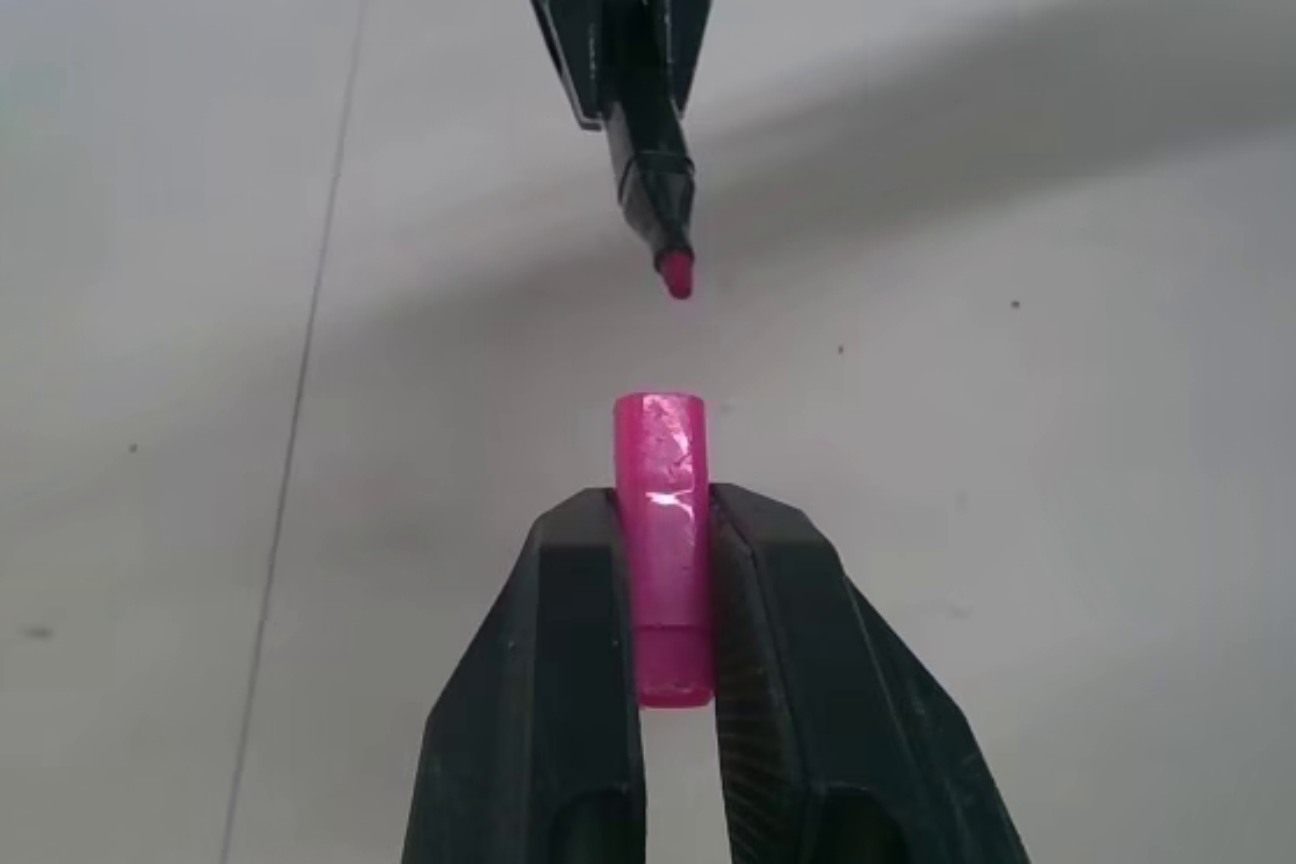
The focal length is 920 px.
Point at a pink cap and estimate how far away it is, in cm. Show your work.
Location: (660, 426)
Edges: (659, 393), (667, 706)
Size in the image = √((667 − 659)² + (706 − 393)²) = 313 px
Physical size ≈ 3.3 cm
Depth = focal length × physical size / size in the image = 920 × 3.3 / 313 = 9.7 cm
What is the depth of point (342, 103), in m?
0.44
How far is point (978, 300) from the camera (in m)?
0.26
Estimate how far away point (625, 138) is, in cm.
12.8
